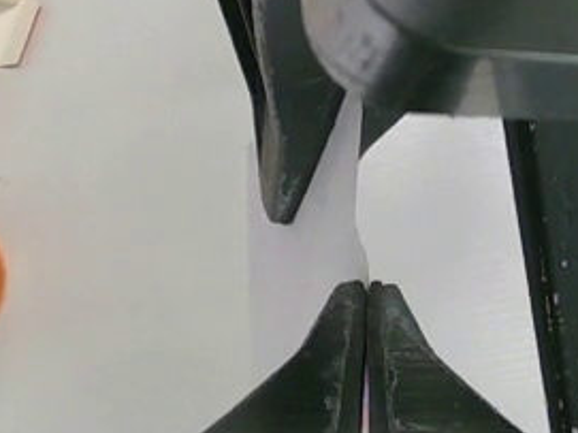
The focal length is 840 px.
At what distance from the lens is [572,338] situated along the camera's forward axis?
47.0 cm

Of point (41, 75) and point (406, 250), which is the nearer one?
point (406, 250)

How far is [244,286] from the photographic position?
506mm

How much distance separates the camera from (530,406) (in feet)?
1.546

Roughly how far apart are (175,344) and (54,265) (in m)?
0.090

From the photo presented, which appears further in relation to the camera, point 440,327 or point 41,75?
point 41,75

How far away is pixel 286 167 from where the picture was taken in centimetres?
18.3

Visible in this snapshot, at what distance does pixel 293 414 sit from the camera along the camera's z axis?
3.50 inches

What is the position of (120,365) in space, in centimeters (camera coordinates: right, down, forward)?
(-9.9, 8.9, 51.1)

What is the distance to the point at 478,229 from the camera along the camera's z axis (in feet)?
1.601

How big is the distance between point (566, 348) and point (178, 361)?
0.228 metres

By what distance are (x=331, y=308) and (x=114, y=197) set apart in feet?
1.349

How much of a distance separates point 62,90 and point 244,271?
0.538 feet

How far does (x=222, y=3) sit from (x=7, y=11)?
0.392 meters

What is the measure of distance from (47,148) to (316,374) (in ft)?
1.521

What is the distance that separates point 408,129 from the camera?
1.647ft

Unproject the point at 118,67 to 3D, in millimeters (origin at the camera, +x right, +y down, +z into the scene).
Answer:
(-106, -94, 535)

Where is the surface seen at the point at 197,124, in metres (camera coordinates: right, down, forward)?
(-0.055, -0.057, 0.522)

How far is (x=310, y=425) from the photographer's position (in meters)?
0.086

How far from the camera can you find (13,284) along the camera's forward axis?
0.528 m
